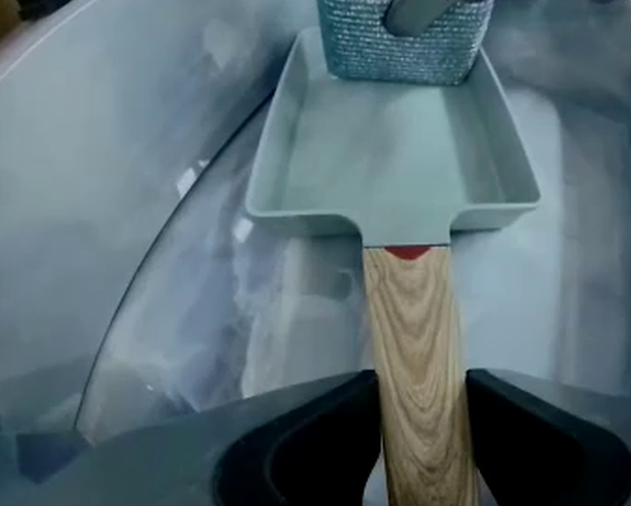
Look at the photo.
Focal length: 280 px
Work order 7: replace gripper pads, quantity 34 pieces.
### I'd like to know the distance between the spot at pixel [368, 101] and the spot at pixel [187, 124]. I need it in millimetres. A rough figure will do. Don't use digits.
one hundred thirty-six millimetres

### Please determine how far apart the wooden handle seen at [415, 355] and the pan seen at [391, 150] are. I need it in millimetres. A rough figure will do. Don't use digits.
one hundred forty-six millimetres

### What depth would a depth sensor at the camera report for the wooden handle seen at [415, 355] in millimetres? A rough figure will do. Don't use digits.
ninety-four millimetres

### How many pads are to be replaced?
The work order lists 34 pieces.

### Looking at this photo, what's the depth of the pan seen at [391, 150] in millimetres? A rough figure will do. Don't use digits.
one hundred eighty-eight millimetres

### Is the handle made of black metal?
No, it has a light wood-grain look.

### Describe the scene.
A pale green, square-cornered dustpan-like tool with a wood-grain handle is held between two dark gripper fingers. A textured blue-green object with a grey piece on it sits at the far end of the tool. The surroundings are a glossy, blurry mix of grey, white and bluish tones.

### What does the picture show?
A gripper's black fingers hold the wood-grain handle of a pale green, shallow pan-like tool, with a textured blue-green object at its far end.

